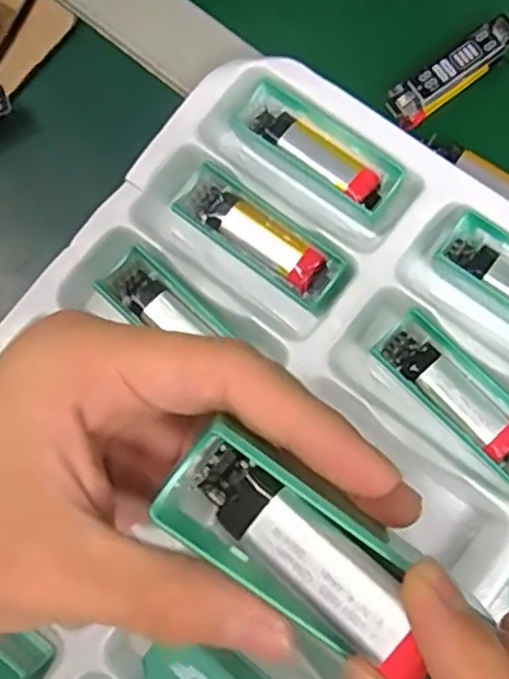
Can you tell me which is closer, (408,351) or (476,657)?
(476,657)

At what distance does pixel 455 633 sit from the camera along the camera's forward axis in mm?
134

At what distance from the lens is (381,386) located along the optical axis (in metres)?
0.316

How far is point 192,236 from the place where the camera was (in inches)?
13.34

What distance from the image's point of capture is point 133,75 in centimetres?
36.7

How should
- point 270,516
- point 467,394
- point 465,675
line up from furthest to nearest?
point 467,394 → point 270,516 → point 465,675

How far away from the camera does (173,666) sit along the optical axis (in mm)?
279

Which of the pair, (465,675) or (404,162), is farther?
(404,162)

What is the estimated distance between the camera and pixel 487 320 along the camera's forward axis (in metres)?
0.321

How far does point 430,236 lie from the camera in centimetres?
32.0

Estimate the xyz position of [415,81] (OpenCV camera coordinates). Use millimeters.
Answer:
(77, -123, 334)

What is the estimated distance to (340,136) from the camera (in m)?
0.319

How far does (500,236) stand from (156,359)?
197 mm

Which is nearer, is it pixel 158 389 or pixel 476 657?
pixel 476 657

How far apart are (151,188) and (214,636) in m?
0.219

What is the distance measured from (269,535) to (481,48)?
27.2 cm

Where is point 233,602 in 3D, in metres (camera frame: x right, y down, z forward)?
(-0.005, 0.059, 0.158)

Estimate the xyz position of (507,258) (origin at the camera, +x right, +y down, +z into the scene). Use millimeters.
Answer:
(110, -35, 303)

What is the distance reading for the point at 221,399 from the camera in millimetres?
161

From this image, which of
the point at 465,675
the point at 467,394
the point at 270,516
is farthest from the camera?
the point at 467,394

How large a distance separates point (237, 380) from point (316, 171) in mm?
182

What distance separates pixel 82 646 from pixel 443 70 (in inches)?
11.88

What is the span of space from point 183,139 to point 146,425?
17.8 cm
